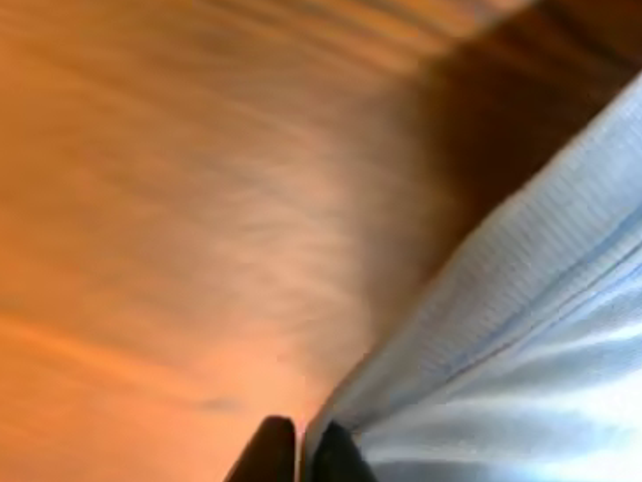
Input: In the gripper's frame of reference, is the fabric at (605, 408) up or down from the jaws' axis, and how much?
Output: 3.8 cm down
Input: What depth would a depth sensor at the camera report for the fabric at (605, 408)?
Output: 15.7 cm
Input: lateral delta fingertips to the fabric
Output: 8.3 cm to the right
